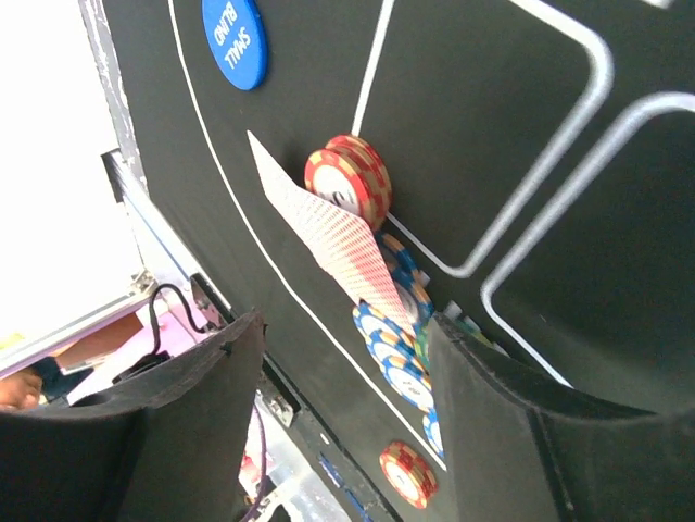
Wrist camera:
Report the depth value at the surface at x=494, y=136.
0.126 m.

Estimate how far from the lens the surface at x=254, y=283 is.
0.350 m.

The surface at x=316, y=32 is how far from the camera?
0.161 m.

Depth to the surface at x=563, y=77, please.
0.104 m.

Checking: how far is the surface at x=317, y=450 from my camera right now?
0.454 m.

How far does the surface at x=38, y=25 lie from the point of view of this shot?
0.394 m.

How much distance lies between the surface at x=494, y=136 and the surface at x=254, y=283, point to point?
0.259 m.

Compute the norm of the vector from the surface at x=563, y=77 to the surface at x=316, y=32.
0.097 m.

